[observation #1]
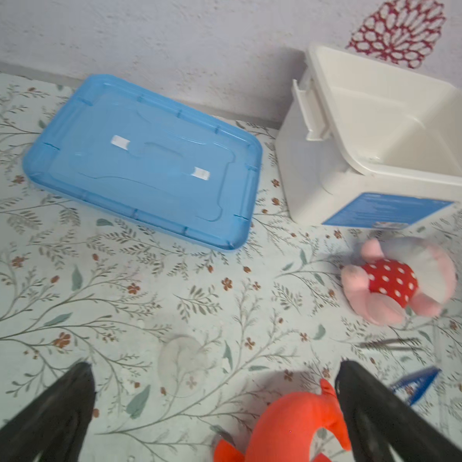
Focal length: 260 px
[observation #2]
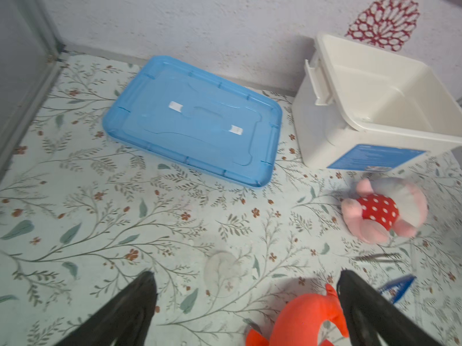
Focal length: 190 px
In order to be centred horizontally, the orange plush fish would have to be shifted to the left.
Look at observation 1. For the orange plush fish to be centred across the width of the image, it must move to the left.
